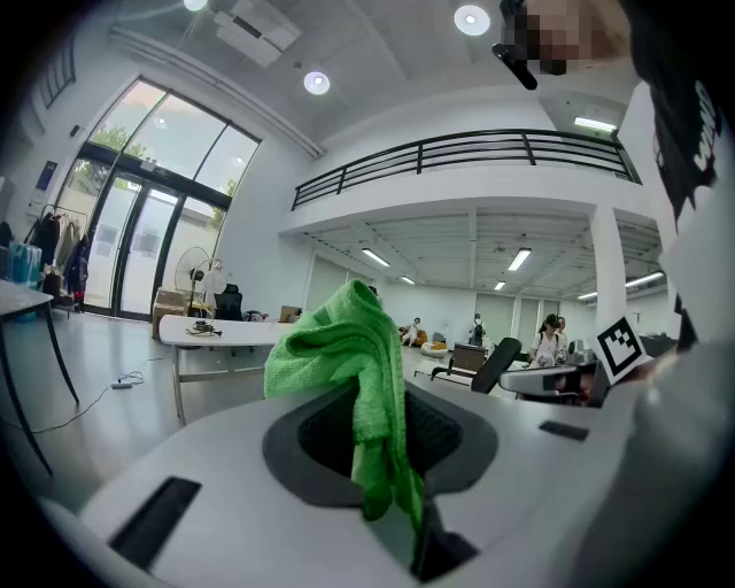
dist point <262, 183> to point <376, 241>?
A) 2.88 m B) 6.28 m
A)
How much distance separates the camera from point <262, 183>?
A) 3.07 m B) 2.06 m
A)
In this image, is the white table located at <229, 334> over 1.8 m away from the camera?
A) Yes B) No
B)
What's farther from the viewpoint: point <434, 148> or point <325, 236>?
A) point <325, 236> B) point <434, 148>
A)
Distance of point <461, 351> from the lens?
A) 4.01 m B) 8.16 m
A)
